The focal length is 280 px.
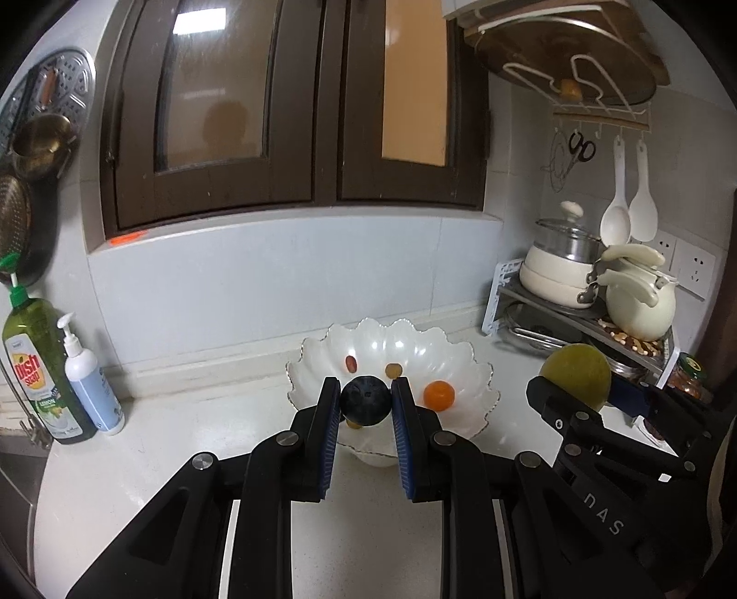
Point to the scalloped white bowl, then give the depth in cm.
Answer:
[465, 364], 41.3 cm

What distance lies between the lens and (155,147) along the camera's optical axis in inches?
11.46

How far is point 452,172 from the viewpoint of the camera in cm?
52.8

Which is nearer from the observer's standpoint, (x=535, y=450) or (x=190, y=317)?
(x=535, y=450)

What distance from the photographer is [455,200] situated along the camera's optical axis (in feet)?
1.84

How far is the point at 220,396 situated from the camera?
392 millimetres

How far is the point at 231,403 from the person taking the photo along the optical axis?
382mm

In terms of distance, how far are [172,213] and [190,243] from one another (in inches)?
3.44

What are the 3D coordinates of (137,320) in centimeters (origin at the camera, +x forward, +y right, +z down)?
(32.6, -34.2, 1.2)

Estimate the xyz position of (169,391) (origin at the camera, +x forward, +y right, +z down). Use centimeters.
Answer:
(37.5, -32.4, 13.0)

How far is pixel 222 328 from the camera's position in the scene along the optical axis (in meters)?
0.40

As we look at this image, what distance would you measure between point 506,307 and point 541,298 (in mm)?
128

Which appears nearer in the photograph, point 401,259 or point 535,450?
point 535,450

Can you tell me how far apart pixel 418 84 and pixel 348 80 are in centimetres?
16.0

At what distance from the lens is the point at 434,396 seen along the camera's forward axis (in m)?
0.37

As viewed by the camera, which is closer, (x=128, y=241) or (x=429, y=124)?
(x=128, y=241)

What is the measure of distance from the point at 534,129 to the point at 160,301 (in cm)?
80.3

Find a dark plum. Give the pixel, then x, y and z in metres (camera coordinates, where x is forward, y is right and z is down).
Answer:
(364, 401), at (0.112, -0.001, 0.036)

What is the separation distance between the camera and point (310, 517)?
9.39 inches
